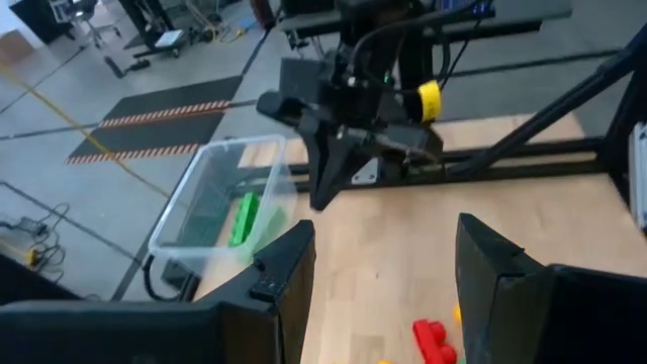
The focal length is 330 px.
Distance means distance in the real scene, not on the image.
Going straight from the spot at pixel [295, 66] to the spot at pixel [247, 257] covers 0.31 m.
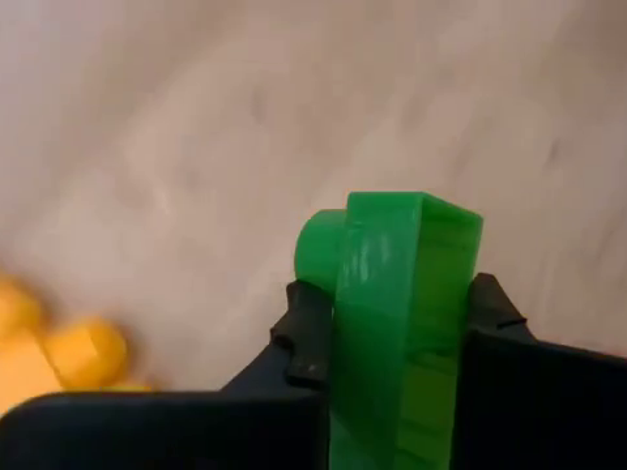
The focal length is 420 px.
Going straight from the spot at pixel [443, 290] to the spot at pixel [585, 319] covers 0.15 m.
